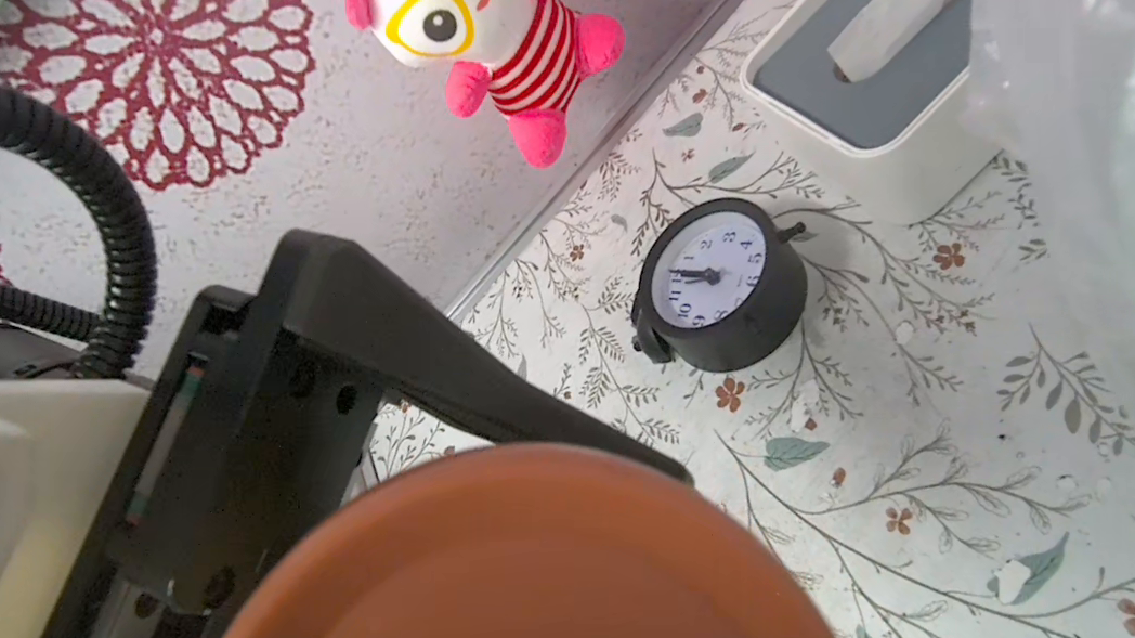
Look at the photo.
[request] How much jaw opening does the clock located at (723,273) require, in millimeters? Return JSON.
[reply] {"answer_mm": 94}
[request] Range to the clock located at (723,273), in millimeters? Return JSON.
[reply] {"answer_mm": 406}
